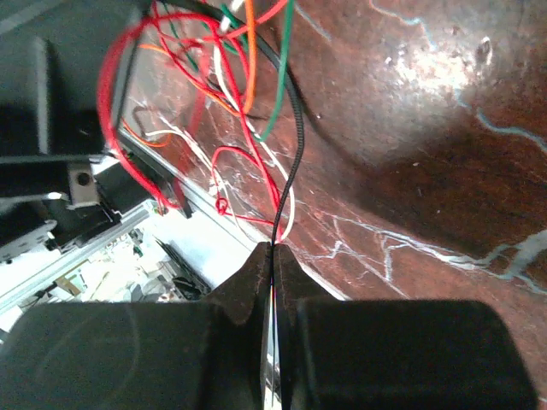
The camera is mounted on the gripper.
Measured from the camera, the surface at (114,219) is 417 millimeters away.
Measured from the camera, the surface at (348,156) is 131 millimeters away.
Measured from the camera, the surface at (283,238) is 232 millimeters away.
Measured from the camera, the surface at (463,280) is 122 millimeters away.
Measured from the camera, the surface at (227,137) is 210 millimeters away.
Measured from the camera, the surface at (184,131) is 266 millimeters away.
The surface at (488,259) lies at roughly 107 millimeters from the camera.
